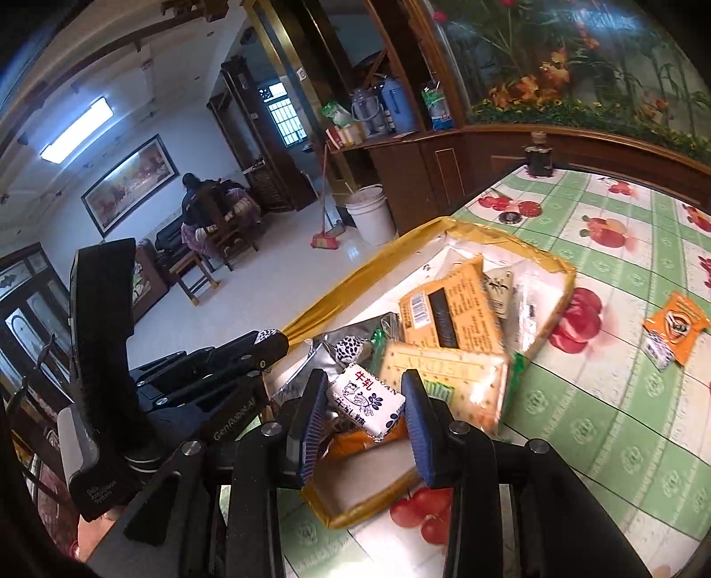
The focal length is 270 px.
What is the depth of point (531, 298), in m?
0.197
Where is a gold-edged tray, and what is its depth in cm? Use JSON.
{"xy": [369, 262], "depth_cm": 30.1}
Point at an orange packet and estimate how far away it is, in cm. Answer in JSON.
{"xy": [449, 311], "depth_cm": 18.8}
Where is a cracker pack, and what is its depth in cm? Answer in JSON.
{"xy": [449, 378], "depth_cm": 14.9}
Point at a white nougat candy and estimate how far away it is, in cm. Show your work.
Location: (367, 400)
Opposite edges: (349, 420), (382, 382)
Apparent size = sqrt((382 - 349)^2 + (420 - 382)^2) = 50 px
True size: about 2.2 cm
Depth = focal length * true size / apparent size = 270 * 2.2 / 50 = 11.9 cm
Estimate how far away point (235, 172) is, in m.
4.120
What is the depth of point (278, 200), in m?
3.795
